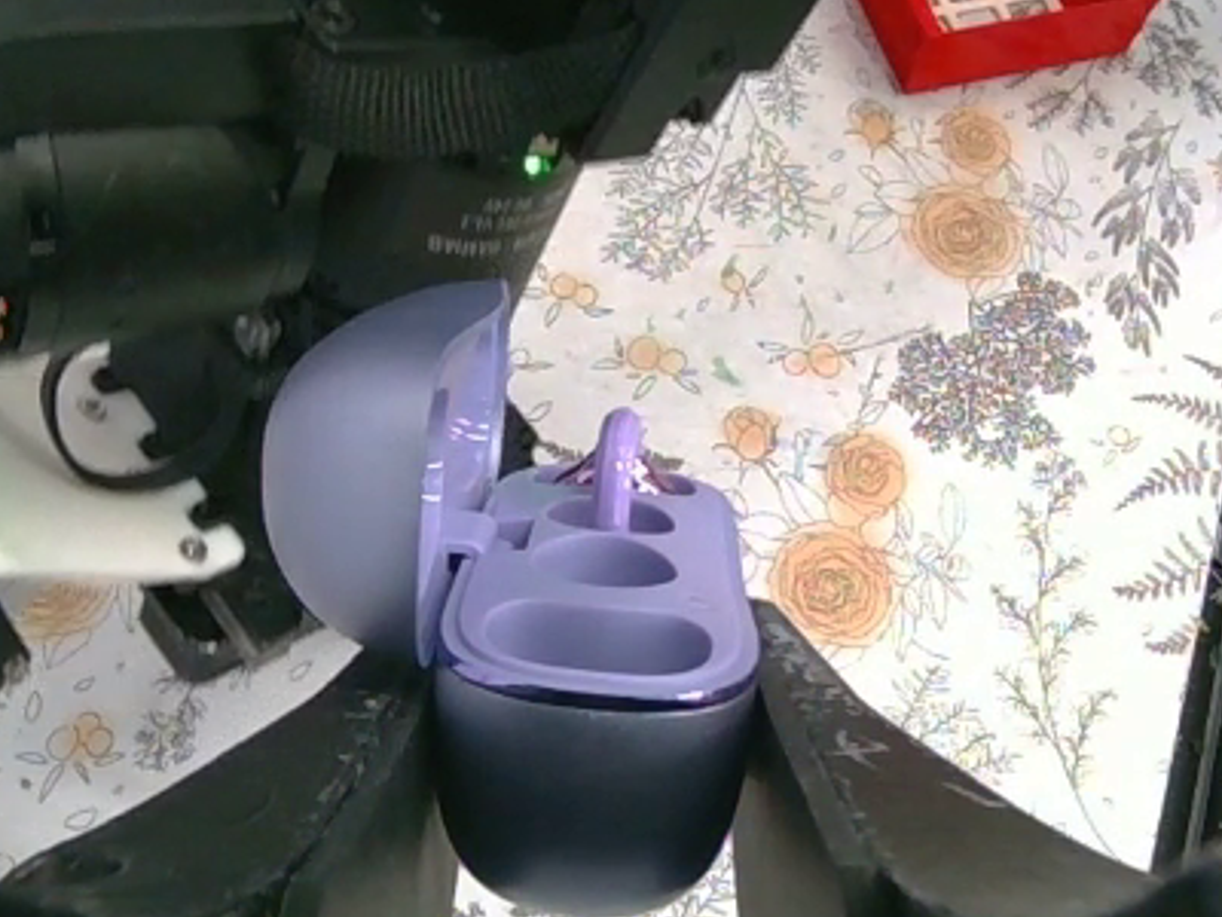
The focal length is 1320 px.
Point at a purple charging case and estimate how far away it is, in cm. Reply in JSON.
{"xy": [548, 579], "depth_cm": 11.6}
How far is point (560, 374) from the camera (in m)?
0.434
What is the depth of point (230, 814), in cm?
8.4
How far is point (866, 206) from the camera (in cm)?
47.3
